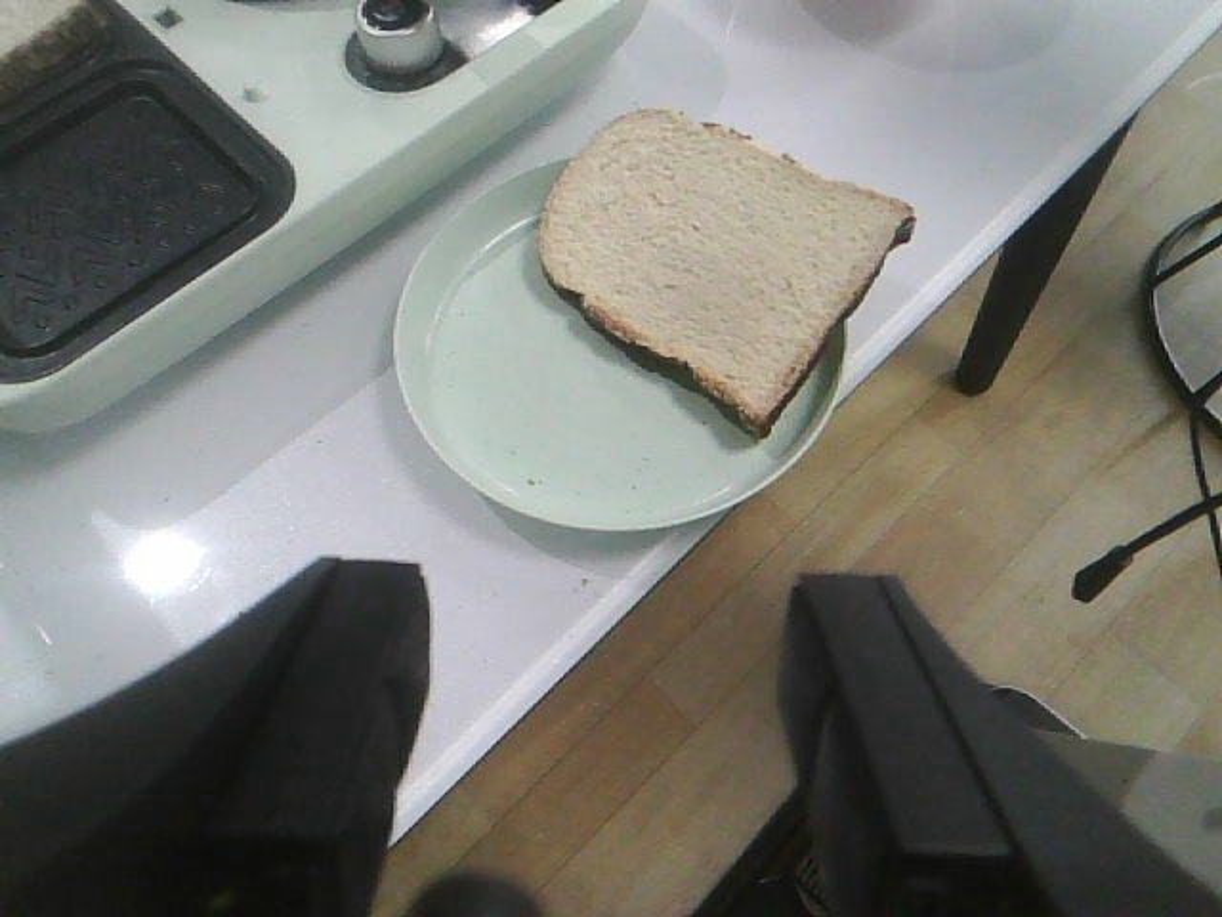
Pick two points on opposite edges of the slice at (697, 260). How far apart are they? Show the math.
Actual size ≈ 10.5 cm
Opposite edges: (638, 347), (771, 153)
Size in pixels = √((771 - 638)² + (347 - 153)²) = 235 px
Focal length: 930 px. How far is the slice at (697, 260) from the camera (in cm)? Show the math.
Depth = focal length · actual size / size in pixels = 930 · 10.5 / 235 = 41.6 cm
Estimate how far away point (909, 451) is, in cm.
123.6
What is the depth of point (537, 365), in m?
0.40
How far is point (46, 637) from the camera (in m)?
0.35
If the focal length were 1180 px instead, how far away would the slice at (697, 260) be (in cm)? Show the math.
Depth = focal length · actual size / size in pixels = 1180 · 10.5 / 235 = 52.7 cm
